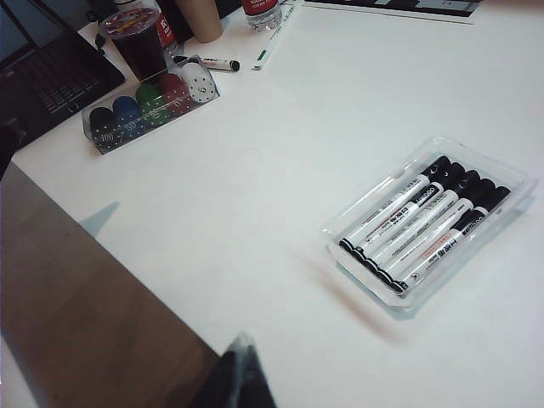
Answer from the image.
To be level with the box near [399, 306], the gripper must still advance 0.163 metres.
Measured sideways from the fingers, the position of the box is 0.105 metres right.
